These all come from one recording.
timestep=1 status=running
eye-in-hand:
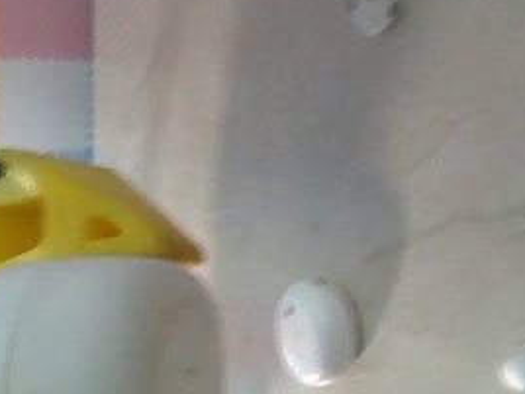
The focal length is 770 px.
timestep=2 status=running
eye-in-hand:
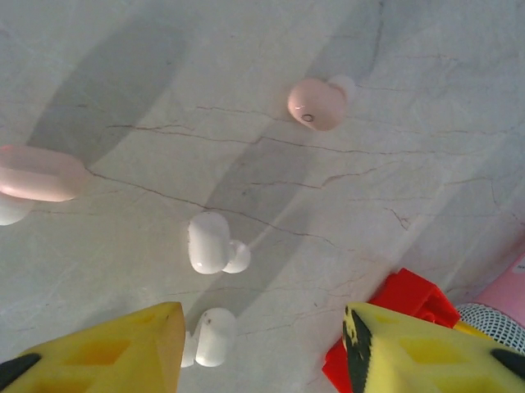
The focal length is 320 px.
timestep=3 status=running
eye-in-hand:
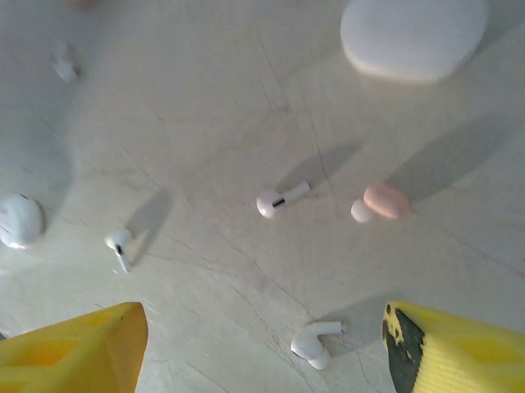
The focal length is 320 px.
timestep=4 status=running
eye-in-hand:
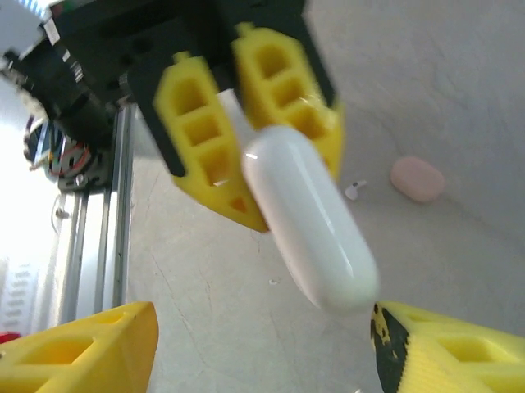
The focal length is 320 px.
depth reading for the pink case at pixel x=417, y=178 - 368 millimeters
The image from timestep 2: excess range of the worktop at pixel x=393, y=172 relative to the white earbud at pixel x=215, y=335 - 30 millimeters
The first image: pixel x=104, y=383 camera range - 99 millimeters
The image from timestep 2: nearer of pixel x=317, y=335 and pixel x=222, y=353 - Pixel x=222, y=353
